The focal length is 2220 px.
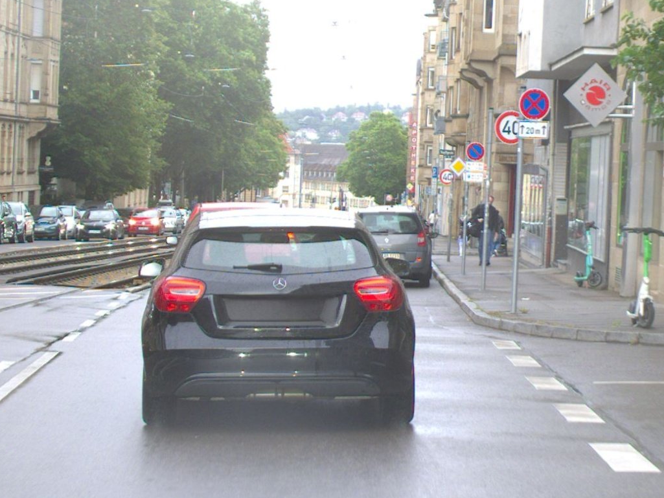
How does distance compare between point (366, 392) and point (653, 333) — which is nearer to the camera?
point (366, 392)

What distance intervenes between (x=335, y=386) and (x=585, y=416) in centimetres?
219

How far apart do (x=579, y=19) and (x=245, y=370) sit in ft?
116

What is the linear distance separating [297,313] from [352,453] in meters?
1.11

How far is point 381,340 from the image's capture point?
13622mm

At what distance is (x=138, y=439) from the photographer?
13.4m

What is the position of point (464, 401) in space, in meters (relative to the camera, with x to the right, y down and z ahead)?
(0.96, 1.10, 16.05)

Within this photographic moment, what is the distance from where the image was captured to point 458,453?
12.7 m

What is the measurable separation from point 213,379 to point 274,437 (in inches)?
20.3

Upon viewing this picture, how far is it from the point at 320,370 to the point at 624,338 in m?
11.6

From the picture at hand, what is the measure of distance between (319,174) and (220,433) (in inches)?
66.7

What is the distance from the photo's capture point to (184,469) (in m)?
12.0

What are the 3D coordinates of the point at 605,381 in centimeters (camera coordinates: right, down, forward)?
(226, 108, 1827)

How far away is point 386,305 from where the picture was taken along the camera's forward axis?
13.7 meters

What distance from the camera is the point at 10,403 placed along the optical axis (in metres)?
15.9

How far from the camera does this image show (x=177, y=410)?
1371 cm

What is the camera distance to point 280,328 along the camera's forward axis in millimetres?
13654

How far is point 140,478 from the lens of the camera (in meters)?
11.6

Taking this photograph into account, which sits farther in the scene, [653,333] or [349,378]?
[653,333]

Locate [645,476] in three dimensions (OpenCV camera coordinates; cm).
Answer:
(165, 119, 1163)
